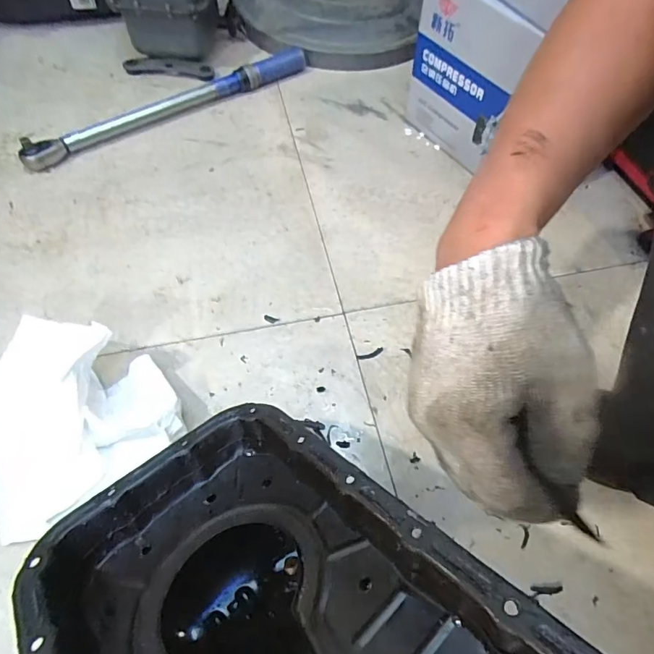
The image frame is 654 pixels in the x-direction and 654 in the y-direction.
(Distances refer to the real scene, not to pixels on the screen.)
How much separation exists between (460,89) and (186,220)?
44.6cm

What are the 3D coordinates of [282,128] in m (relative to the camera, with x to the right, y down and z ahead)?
(-0.072, -0.332, 0.776)

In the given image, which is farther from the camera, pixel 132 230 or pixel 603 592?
pixel 132 230

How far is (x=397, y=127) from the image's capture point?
2.600 ft

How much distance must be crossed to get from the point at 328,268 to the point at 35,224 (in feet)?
1.333

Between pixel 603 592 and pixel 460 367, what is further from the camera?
pixel 603 592

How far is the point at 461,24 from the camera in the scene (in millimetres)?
617

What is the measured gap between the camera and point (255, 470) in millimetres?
367

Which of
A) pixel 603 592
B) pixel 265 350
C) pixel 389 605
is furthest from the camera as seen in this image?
pixel 265 350

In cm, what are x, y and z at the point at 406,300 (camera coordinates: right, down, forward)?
(10.7, -3.4, 58.7)

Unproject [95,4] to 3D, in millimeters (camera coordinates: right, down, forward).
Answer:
(-429, -600, 906)

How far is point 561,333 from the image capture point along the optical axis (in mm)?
184

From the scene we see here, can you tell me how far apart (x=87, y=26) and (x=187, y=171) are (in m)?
0.483

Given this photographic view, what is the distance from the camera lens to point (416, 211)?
67.9 centimetres

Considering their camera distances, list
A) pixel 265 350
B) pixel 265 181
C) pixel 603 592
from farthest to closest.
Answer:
pixel 265 181
pixel 265 350
pixel 603 592

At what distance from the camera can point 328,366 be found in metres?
0.536

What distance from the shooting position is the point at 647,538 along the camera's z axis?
1.385ft

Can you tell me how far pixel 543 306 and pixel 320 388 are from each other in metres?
0.355

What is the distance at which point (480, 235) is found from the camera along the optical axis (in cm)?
21.3

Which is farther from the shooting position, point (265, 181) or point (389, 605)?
point (265, 181)

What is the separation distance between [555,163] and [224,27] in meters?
0.931

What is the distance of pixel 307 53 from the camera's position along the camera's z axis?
0.865 meters

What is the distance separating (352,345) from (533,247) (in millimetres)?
363
